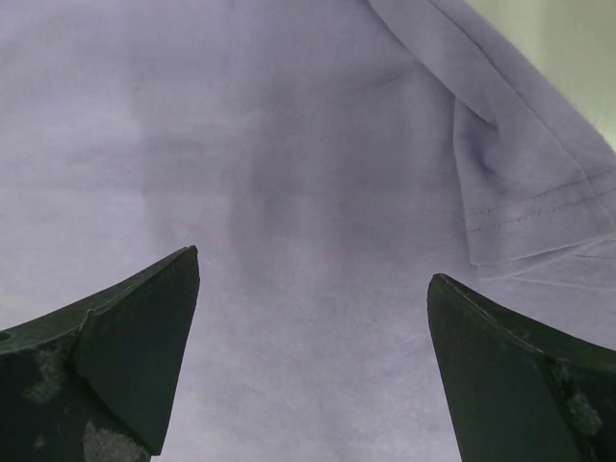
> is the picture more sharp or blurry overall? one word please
blurry
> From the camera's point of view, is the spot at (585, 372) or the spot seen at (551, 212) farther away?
The spot seen at (551, 212)
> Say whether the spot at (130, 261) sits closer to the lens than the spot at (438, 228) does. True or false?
False
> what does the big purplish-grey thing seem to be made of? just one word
fabric
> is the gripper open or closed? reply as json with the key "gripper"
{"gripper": "open"}
